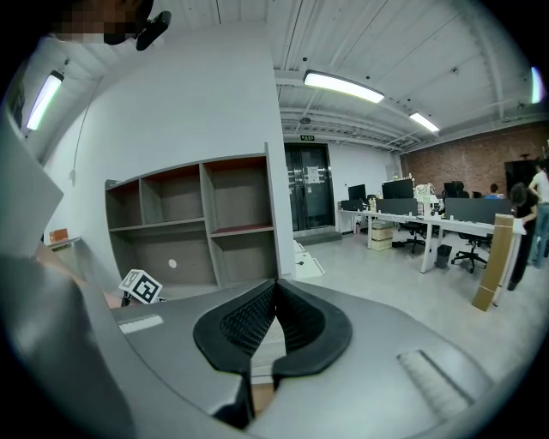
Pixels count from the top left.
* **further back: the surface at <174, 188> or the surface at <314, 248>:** surface at <314, 248>
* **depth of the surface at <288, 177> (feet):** 11.0
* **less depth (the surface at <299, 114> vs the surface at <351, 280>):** surface at <351, 280>
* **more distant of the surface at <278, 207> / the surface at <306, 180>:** surface at <306, 180>
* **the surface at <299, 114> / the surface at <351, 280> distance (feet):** 9.6
